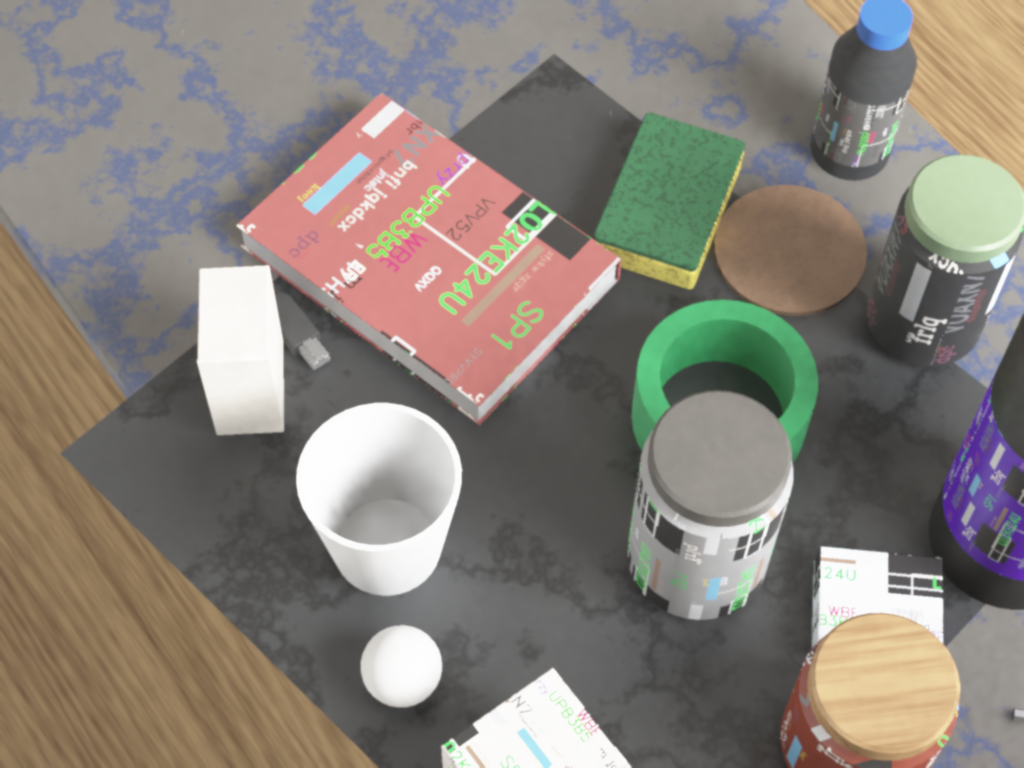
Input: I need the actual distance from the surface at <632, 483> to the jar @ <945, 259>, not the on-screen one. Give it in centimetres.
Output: Around 21.5 centimetres.
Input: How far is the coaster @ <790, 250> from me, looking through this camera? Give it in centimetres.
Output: Around 117.4 centimetres.
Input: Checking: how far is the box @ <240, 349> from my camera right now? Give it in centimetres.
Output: Around 104.2 centimetres.
